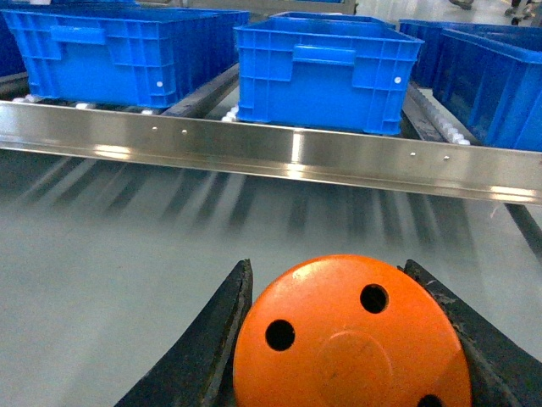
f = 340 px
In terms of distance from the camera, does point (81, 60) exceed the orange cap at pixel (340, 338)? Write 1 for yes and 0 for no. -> 1
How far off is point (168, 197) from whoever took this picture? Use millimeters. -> Roughly 992 mm.
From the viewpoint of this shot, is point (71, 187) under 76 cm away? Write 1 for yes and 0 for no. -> 0
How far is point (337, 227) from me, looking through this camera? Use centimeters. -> The camera is 93.3 cm from point (337, 227).
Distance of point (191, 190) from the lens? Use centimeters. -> 102.8 cm or so.
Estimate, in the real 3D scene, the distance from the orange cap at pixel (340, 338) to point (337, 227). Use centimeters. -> They're about 88.1 cm apart.
